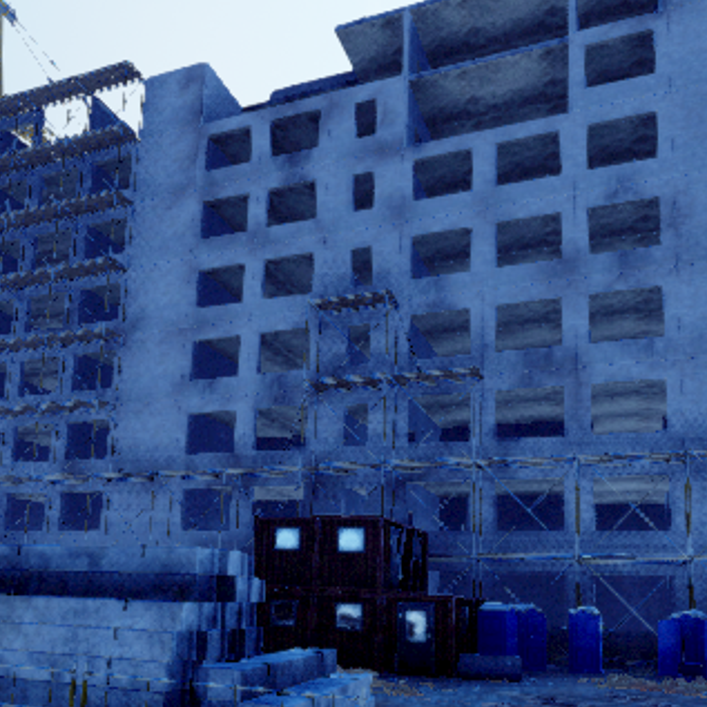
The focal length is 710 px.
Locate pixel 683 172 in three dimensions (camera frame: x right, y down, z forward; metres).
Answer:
(13.86, -7.25, 32.47)

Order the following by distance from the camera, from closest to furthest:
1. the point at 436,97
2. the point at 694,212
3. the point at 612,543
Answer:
the point at 612,543, the point at 694,212, the point at 436,97

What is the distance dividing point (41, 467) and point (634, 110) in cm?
3498

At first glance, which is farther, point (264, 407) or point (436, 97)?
point (436, 97)

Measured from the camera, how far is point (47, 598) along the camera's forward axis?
9346mm

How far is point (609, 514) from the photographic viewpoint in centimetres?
3974

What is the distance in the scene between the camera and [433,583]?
36.9 meters

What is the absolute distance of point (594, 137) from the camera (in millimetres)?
36408

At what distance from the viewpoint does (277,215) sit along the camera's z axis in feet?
143

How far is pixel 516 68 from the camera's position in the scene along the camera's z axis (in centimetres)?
3833

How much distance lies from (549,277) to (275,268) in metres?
15.3

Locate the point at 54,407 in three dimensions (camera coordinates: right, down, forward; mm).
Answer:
(-16656, 3134, 39441)

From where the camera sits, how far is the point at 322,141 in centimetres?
3989

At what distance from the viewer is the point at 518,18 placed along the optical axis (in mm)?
41029

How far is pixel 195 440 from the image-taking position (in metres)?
38.5

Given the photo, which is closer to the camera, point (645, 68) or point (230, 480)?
point (230, 480)

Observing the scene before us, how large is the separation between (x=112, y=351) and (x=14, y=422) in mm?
7633

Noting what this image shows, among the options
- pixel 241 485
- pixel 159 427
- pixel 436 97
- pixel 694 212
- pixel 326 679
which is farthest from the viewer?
pixel 436 97

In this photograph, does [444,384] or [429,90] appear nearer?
[444,384]

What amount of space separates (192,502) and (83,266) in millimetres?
14881

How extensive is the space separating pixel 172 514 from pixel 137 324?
1117 cm

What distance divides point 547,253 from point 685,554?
56.5 ft

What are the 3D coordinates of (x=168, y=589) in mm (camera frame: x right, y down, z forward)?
(-2583, 3289, 9425)
